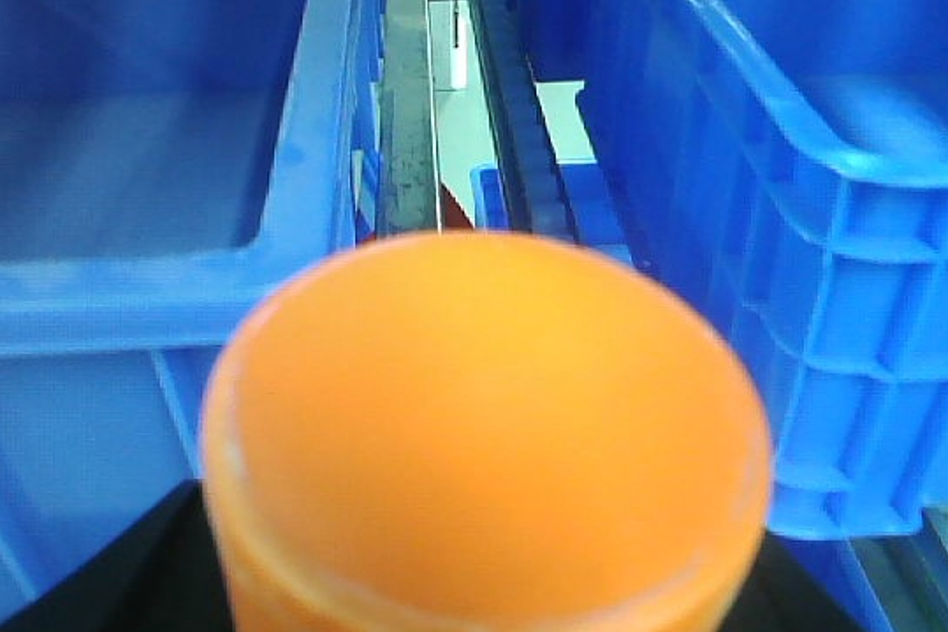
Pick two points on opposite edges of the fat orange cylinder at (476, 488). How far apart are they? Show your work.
True span ≈ 4.6 cm
Edge pixels: (204, 488), (771, 488)
Apparent span = 771 − 204 = 567 px
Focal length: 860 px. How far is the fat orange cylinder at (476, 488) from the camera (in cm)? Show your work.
Depth = focal length × true span ÷ apparent span = 860 × 4.6 ÷ 567 = 7.0 cm
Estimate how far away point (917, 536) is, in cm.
34.3
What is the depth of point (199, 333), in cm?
20.2
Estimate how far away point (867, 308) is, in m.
0.274
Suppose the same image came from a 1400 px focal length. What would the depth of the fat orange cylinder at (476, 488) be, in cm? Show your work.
Depth = focal length × true span ÷ apparent span = 1400 × 4.6 ÷ 567 = 11.4 cm
